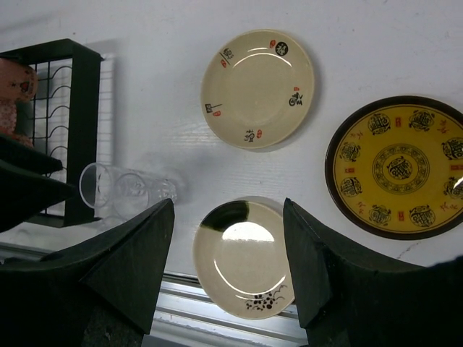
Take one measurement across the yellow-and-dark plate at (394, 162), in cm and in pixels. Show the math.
Real span ≈ 15.0 cm
Opposite edges: (393, 97), (393, 238)
Apparent span = 238 - 97 = 141 px
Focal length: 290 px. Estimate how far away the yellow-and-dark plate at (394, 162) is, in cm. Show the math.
Depth = focal length * real span / apparent span = 290 * 15.0 / 141 = 30.9 cm
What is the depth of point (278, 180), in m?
0.36
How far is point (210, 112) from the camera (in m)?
0.39
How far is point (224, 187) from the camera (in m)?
0.39
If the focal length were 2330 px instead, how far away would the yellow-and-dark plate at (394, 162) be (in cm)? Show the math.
Depth = focal length * real span / apparent span = 2330 * 15.0 / 141 = 247.9 cm
